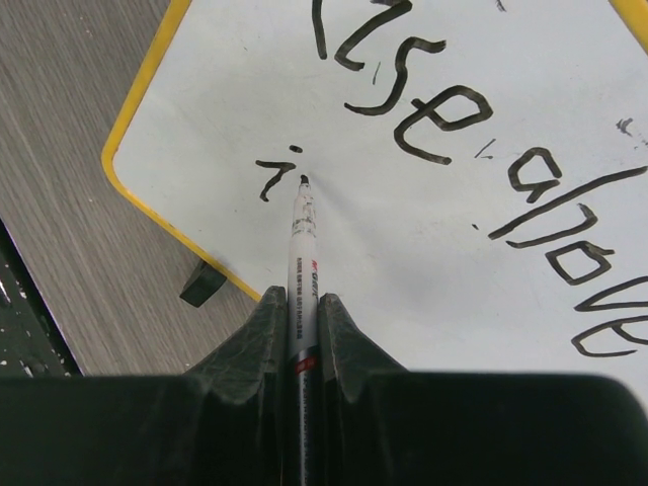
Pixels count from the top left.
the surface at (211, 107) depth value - 0.175 m
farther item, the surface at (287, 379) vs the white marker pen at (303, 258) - The white marker pen at (303, 258)
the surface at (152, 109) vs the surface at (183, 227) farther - The surface at (183, 227)
